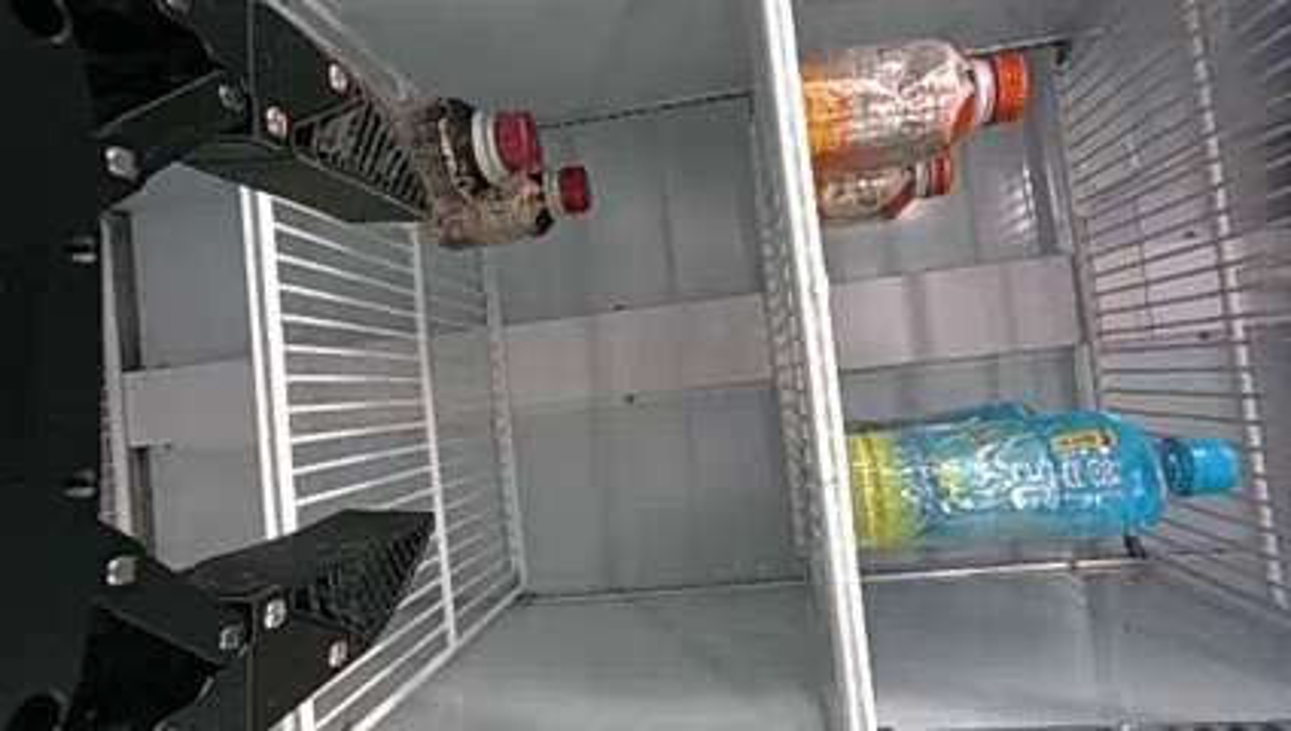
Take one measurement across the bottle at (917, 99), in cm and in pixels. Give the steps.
Real size ≈ 5.9 cm
Edge pixels: (912, 44), (923, 156)
Size in the image = √((923 − 912)² + (156 − 44)²) = 113 px
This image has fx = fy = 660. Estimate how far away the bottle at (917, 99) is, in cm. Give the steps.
Distance from the camera = focal length × real size / size in the image = 660 × 5.9 / 113 = 34.5 cm
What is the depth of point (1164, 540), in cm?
53.5
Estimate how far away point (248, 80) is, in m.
0.118
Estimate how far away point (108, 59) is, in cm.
10.4
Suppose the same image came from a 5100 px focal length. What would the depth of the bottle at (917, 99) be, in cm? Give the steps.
Distance from the camera = focal length × real size / size in the image = 5100 × 5.9 / 113 = 266.3 cm
